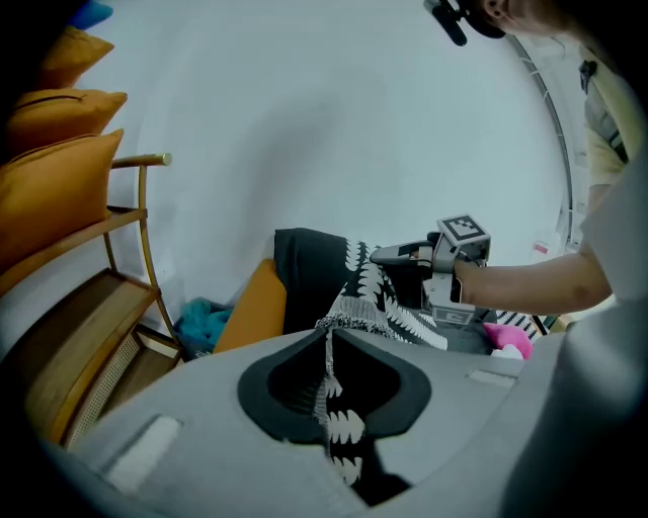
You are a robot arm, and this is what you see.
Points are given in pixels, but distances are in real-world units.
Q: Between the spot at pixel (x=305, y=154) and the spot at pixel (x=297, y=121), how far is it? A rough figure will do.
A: About 10 cm
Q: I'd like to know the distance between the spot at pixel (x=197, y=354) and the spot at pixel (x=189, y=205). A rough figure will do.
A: About 51 cm
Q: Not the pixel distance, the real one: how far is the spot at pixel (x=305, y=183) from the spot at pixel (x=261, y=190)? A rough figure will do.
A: About 13 cm
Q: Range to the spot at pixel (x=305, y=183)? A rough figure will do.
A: About 41 cm
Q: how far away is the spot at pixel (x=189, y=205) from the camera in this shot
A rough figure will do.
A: About 37 cm
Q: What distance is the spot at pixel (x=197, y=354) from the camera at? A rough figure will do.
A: About 39 cm
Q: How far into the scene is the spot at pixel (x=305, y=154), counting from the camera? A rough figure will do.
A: About 38 cm
